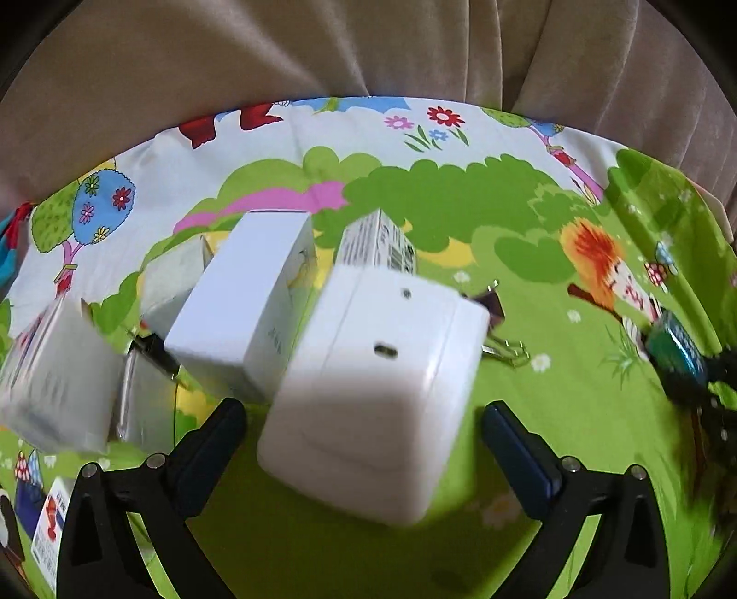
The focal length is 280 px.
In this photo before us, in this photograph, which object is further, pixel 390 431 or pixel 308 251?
pixel 308 251

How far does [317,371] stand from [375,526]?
0.064m

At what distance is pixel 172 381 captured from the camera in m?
0.114

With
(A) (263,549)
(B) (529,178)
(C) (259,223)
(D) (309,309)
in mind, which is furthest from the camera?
(B) (529,178)

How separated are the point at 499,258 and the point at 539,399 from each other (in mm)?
97

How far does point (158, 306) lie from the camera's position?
10.4 cm

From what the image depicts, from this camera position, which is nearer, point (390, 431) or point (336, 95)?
point (390, 431)

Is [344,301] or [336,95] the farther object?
[336,95]

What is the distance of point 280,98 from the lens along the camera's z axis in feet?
0.706

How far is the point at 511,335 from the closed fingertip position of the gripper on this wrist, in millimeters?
83

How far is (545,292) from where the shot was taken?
0.154 m

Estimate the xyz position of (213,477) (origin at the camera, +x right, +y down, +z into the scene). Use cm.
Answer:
(-5.0, 5.3, 7.5)

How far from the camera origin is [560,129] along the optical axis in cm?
26.1

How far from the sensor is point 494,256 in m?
0.172

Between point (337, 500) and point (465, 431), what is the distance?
0.061 meters

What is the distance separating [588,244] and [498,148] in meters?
0.146

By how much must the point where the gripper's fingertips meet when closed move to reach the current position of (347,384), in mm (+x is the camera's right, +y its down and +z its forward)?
(-5, -15, -45)

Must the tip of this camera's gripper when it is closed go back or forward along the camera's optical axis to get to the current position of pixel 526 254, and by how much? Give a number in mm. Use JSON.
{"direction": "forward", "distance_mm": 44}

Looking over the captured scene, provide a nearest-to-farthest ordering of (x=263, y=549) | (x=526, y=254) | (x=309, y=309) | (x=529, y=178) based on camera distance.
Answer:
(x=263, y=549) → (x=309, y=309) → (x=526, y=254) → (x=529, y=178)

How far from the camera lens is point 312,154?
8.82 inches

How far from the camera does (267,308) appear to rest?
0.323ft

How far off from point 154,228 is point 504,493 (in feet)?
1.019

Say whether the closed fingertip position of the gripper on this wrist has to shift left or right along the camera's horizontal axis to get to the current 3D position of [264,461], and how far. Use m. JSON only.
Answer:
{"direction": "left", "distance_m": 0.033}

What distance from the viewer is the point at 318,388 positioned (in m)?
0.087

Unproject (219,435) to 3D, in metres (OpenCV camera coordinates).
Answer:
(-0.050, 0.040, 0.083)

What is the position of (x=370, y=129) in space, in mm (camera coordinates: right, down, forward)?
(6, -184, 233)

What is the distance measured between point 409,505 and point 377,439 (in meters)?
0.025
